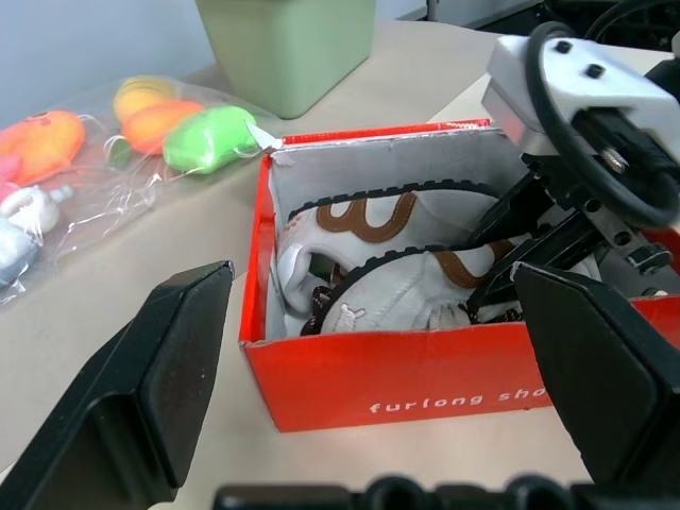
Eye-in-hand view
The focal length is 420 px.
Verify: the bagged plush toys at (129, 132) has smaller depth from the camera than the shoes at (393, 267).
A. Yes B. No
B. No
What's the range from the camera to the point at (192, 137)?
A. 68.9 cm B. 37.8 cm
B. 37.8 cm
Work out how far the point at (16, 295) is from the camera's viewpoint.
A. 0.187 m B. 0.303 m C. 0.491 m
B. 0.303 m
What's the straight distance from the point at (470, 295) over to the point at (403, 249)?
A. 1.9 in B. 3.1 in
A. 1.9 in
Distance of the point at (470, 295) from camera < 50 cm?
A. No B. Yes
B. Yes
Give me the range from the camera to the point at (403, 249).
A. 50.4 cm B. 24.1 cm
B. 24.1 cm
